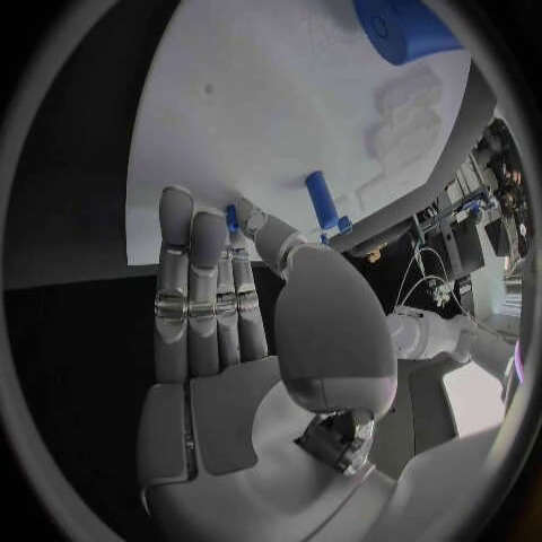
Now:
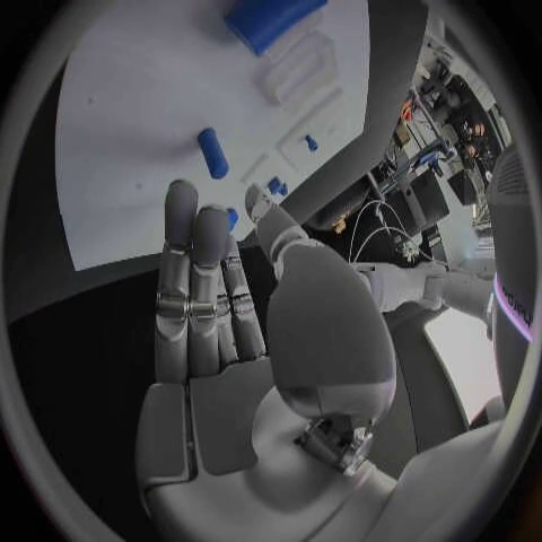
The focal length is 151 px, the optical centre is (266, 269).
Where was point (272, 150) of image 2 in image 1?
[352, 193]
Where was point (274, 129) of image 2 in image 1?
[363, 176]
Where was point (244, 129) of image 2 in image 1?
[341, 172]
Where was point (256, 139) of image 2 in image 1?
[346, 182]
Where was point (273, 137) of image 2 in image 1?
[359, 183]
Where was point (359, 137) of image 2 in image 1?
[421, 186]
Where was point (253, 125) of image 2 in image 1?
[349, 171]
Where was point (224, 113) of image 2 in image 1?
[332, 155]
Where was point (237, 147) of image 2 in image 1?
[328, 186]
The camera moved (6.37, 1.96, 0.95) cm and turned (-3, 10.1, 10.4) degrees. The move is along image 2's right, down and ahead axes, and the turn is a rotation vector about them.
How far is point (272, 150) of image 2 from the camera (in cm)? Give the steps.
Same point in image 1: (352, 193)
Lens distortion: too large to triangulate
Estimated depth ≈ 19.0 cm
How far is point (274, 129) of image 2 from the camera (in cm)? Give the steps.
Same point in image 1: (363, 176)
Lens distortion: too large to triangulate
Estimated depth ≈ 15.7 cm
